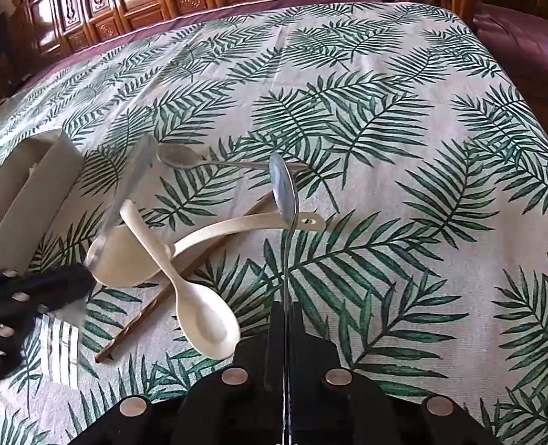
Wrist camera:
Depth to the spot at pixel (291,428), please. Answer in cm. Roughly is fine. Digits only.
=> 7
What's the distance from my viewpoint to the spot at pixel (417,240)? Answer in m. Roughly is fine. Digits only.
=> 0.20
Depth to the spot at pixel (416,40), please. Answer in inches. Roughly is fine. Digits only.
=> 15
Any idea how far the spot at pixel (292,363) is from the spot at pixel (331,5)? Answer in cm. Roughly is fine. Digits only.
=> 62
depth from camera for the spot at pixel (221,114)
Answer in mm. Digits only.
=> 332
